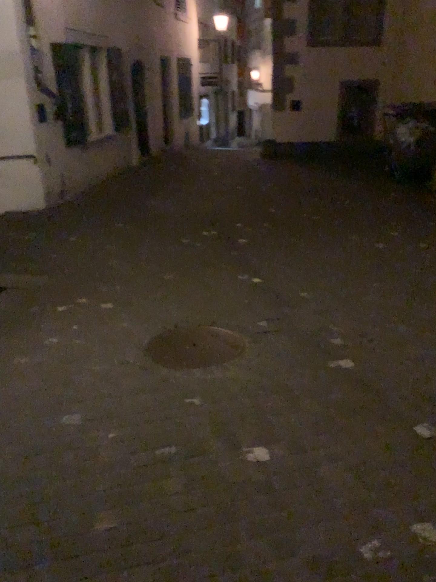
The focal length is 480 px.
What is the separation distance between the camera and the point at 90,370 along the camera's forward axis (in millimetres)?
3090

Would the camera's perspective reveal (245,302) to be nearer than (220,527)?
No

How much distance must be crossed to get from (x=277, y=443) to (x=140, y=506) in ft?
2.35

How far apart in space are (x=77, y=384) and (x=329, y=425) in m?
1.49

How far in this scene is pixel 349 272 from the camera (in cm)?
473

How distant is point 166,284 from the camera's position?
15.6ft

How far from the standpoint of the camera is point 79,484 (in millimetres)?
2039

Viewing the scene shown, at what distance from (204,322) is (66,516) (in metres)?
2.10

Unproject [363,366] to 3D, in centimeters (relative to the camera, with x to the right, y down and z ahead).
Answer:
(92, 51, 304)

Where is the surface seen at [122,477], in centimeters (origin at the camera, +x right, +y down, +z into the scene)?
(-40, 82, 207)

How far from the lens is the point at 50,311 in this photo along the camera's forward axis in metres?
4.25

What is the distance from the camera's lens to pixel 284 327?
12.0 ft

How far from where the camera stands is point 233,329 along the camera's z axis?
12.1 feet

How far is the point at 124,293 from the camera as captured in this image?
15.0 ft

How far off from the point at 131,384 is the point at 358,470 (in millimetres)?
1398

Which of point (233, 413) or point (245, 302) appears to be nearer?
point (233, 413)

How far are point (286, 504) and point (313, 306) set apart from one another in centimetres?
228

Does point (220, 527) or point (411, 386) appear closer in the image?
point (220, 527)

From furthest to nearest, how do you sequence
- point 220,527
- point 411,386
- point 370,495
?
1. point 411,386
2. point 370,495
3. point 220,527

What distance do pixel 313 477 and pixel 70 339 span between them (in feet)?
7.27

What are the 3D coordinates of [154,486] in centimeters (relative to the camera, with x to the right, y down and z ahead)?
(-26, 84, 202)

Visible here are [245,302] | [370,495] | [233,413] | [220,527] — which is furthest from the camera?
[245,302]

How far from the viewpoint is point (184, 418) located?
8.27 ft
